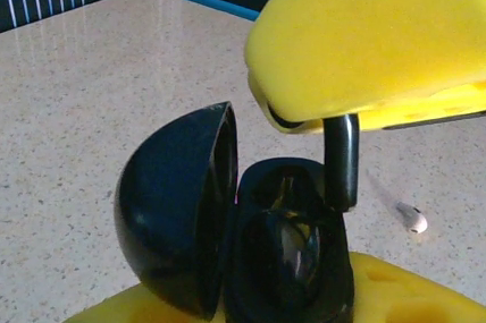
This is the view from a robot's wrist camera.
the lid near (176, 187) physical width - 1.8 centimeters
